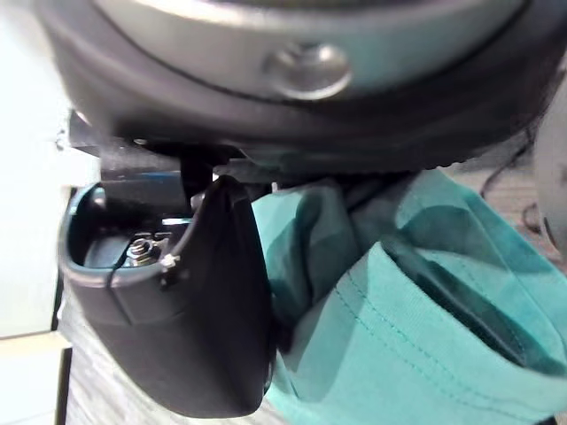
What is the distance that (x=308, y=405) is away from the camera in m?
0.086

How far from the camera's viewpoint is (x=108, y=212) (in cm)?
6.2

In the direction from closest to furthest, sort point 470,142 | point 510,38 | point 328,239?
point 510,38, point 470,142, point 328,239

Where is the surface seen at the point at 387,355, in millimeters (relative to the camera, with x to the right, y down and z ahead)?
(27, 38, 74)

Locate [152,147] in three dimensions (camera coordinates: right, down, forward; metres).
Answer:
(-0.030, -0.015, 0.060)

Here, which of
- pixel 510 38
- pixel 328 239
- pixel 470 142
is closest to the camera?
pixel 510 38

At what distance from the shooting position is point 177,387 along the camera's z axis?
0.217ft

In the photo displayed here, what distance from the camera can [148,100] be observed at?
0.050 metres

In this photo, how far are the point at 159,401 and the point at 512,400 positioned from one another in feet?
0.298

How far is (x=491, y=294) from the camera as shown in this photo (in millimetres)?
78

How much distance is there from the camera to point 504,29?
0.042 m

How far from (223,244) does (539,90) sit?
7.5 cm

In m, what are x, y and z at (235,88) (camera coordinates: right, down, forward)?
(-0.010, -0.023, 0.049)

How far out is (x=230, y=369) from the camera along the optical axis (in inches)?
2.66

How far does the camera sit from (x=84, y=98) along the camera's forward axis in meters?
0.054

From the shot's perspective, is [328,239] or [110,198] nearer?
[110,198]

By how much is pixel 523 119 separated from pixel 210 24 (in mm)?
69

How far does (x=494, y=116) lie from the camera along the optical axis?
5.6 cm

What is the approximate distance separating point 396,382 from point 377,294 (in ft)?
0.084

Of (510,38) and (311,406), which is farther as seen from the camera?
(311,406)

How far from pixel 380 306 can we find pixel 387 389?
25 millimetres

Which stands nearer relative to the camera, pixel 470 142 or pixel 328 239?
pixel 470 142

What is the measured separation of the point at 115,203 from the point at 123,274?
2.0cm
